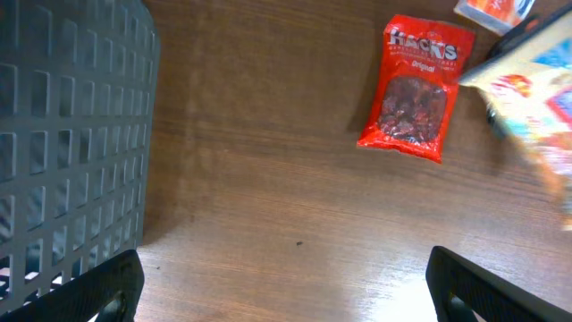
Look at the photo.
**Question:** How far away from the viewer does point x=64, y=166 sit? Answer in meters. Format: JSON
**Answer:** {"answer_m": 0.222}

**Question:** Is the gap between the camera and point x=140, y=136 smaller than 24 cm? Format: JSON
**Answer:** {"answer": false}

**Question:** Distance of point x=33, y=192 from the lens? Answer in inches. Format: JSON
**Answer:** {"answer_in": 7.7}

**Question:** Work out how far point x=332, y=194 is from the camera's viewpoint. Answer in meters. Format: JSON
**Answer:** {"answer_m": 0.397}

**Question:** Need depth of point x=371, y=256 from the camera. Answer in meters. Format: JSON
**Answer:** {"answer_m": 0.407}

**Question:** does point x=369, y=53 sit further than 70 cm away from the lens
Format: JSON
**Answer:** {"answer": false}

